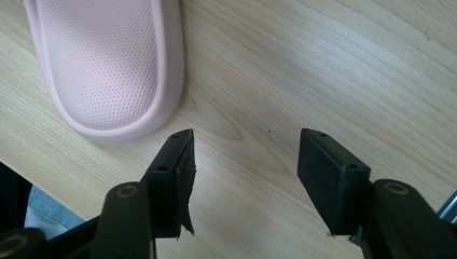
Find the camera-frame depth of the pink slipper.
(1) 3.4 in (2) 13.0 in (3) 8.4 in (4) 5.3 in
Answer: 4
